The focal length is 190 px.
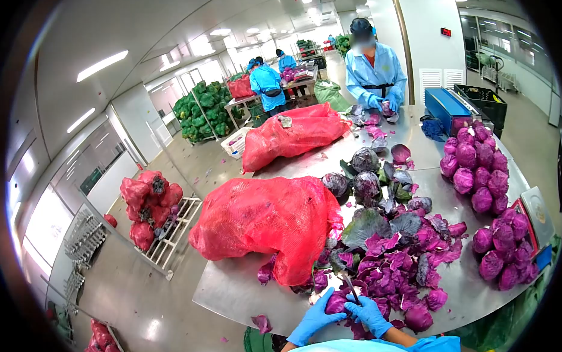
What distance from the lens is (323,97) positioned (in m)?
2.495

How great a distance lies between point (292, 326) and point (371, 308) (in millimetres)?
272

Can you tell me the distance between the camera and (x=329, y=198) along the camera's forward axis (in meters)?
0.744

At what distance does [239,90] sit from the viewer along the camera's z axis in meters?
3.079

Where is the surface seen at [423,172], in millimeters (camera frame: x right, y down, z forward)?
(701, -11, 721)

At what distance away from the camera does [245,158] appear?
45.75 inches

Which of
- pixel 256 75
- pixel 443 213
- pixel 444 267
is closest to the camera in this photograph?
pixel 444 267

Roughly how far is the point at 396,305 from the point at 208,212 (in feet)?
2.512

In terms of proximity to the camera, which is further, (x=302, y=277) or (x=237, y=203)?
(x=237, y=203)

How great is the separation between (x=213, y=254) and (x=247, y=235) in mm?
246

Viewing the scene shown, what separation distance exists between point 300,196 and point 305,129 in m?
0.570

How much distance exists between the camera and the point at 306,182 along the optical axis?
0.733 meters

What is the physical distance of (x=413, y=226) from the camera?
0.506 metres

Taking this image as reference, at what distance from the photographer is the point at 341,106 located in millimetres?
2473

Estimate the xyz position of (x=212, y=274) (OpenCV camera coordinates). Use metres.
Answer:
(-0.315, 0.443, 0.714)

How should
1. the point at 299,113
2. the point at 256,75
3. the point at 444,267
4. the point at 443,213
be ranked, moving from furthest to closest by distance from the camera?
the point at 256,75 > the point at 299,113 > the point at 443,213 > the point at 444,267

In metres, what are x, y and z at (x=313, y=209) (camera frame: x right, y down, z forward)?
(0.113, 0.118, 0.635)

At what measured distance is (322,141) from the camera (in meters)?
1.134

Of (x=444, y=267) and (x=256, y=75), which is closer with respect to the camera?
(x=444, y=267)

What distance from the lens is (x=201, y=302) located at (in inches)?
23.99

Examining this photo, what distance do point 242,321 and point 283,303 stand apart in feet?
0.578

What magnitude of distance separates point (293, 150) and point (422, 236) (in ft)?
2.792

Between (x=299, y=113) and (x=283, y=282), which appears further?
(x=299, y=113)
